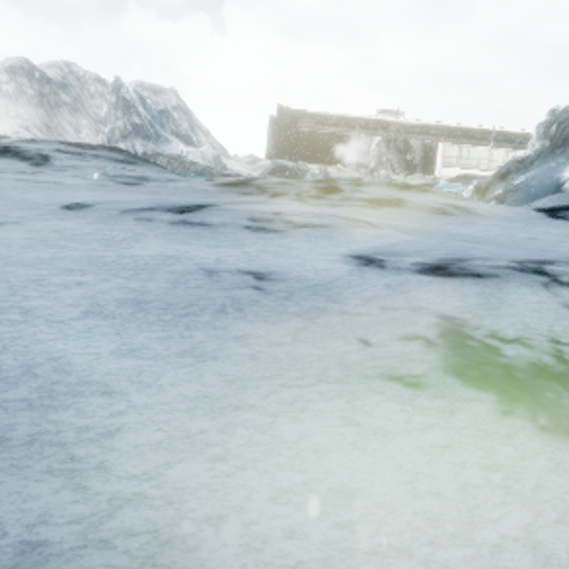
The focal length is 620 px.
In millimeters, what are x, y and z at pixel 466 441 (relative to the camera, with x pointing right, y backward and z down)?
(388, -1278, 329)

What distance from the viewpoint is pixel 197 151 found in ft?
124

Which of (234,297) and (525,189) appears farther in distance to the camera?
(525,189)

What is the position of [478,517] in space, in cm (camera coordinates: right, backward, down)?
(34, -105, 40)

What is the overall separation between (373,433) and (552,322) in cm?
98

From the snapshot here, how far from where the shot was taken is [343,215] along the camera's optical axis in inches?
208

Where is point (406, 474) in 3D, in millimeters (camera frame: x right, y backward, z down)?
(238, -1179, 360)

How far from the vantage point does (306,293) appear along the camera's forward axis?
2389 mm

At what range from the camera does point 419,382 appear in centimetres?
150

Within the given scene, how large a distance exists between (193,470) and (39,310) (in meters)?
1.15

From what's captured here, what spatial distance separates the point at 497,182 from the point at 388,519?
15312 mm

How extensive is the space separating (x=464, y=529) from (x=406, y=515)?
0.33 ft

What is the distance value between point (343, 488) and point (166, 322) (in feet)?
3.46

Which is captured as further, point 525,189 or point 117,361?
point 525,189

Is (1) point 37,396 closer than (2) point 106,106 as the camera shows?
Yes

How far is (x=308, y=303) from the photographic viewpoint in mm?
2263

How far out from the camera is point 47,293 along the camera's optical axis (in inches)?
91.1

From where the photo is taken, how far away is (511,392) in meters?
1.46

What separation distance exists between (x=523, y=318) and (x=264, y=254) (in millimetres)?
1584

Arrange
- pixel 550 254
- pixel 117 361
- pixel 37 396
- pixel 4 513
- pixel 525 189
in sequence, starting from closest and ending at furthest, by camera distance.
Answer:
pixel 4 513 → pixel 37 396 → pixel 117 361 → pixel 550 254 → pixel 525 189

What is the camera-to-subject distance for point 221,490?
3.64ft

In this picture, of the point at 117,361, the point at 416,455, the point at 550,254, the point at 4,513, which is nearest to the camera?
the point at 4,513

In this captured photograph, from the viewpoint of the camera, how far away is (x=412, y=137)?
4811 cm
